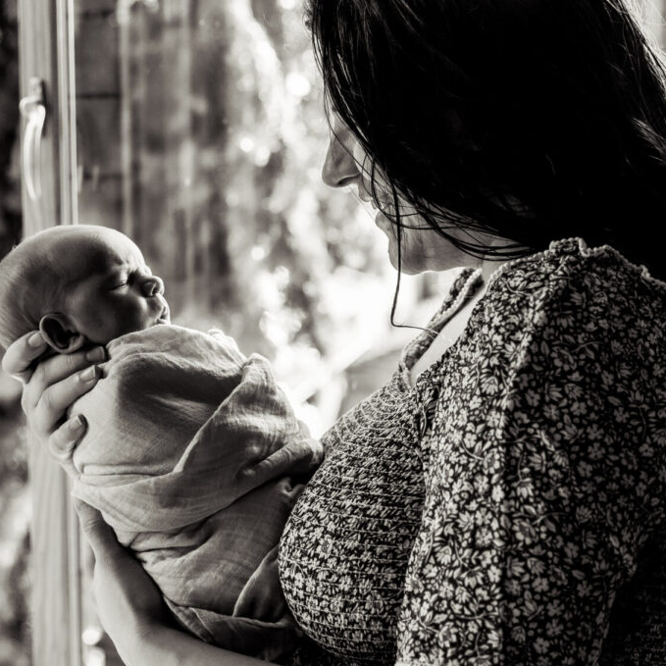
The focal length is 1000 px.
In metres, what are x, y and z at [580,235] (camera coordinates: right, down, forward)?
(0.19, -0.08, 0.77)

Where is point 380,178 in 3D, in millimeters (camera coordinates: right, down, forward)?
(42, -136, 883)

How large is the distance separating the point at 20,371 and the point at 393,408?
1.53 feet

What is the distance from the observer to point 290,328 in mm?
1750

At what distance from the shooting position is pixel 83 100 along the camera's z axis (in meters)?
1.72

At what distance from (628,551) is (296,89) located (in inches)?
46.7

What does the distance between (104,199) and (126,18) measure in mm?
304

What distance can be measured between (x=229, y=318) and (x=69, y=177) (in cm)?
35

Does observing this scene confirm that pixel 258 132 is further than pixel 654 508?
Yes

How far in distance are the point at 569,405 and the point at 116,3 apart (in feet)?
4.36

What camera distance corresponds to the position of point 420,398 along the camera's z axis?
31.5 inches

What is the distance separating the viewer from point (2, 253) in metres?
1.92

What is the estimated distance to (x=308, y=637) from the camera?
36.2 inches

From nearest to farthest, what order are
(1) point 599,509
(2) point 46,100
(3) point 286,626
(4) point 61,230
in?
(1) point 599,509 → (3) point 286,626 → (4) point 61,230 → (2) point 46,100

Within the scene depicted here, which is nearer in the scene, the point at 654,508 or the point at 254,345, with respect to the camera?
the point at 654,508

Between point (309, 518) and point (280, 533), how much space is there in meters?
0.16

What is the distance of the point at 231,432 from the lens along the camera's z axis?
1.01 meters

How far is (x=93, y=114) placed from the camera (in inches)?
67.4

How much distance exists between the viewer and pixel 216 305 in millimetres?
1734

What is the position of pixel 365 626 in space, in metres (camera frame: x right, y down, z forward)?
(0.03, 0.23, 0.77)

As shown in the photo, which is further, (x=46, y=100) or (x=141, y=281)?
(x=46, y=100)

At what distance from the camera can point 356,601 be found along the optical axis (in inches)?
30.2

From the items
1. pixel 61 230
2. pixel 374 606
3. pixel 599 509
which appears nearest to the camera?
pixel 599 509
